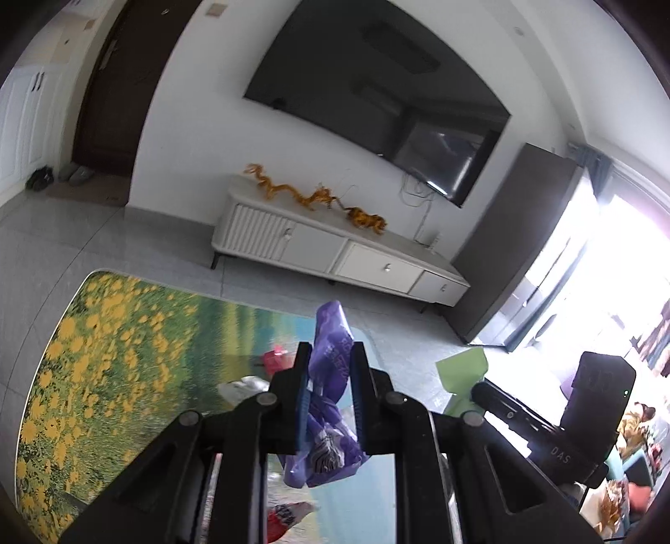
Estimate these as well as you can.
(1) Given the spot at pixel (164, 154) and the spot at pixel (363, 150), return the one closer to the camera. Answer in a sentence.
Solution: Depth-wise, of the spot at pixel (164, 154) and the spot at pixel (363, 150), the nearer is the spot at pixel (164, 154).
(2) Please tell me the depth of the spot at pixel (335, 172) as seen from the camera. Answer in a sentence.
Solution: Relative to the camera, the spot at pixel (335, 172) sits at a depth of 1.34 metres.
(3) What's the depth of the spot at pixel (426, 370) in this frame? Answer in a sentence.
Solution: In this image, the depth of the spot at pixel (426, 370) is roughly 1.35 metres.
